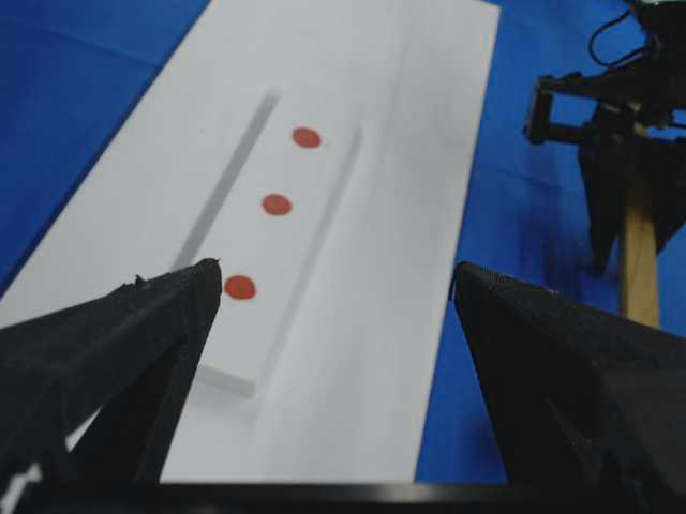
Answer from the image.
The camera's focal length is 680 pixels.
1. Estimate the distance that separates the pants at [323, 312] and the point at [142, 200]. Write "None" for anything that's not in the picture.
None
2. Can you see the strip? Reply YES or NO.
YES.
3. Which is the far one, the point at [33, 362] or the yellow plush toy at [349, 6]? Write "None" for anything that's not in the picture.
None
